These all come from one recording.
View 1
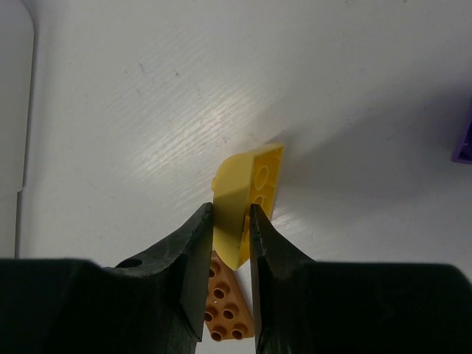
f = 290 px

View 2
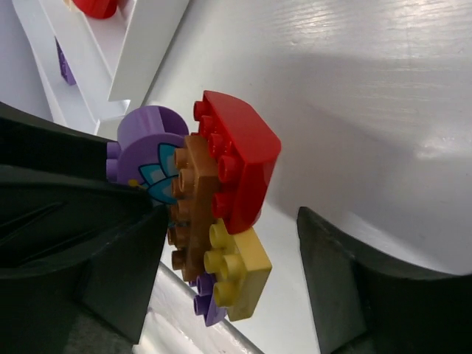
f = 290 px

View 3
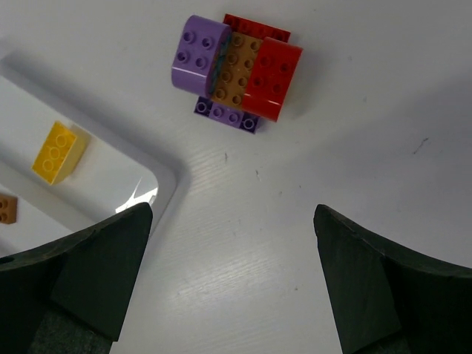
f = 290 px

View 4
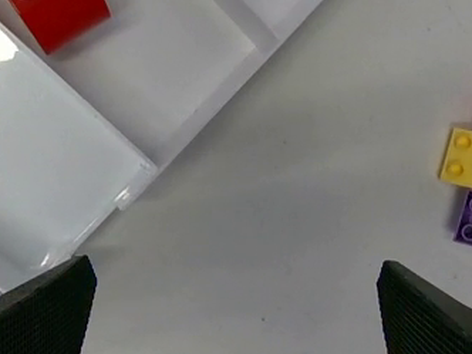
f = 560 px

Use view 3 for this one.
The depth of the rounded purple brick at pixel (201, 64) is 9.1 inches.
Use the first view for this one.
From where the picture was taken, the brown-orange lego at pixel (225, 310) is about 7.6 inches away.
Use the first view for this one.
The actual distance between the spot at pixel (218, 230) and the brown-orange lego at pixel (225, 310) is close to 3.2 inches.
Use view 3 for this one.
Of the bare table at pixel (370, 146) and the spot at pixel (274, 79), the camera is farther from the bare table at pixel (370, 146).
